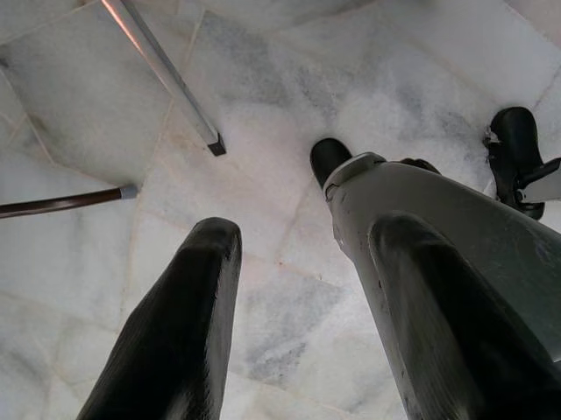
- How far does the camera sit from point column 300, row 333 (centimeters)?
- 68 cm
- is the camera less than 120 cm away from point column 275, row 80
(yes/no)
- yes
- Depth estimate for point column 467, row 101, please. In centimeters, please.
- 58 cm
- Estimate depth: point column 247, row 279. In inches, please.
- 26 in
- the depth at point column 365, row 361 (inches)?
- 27 in
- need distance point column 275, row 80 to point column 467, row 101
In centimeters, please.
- 32 cm
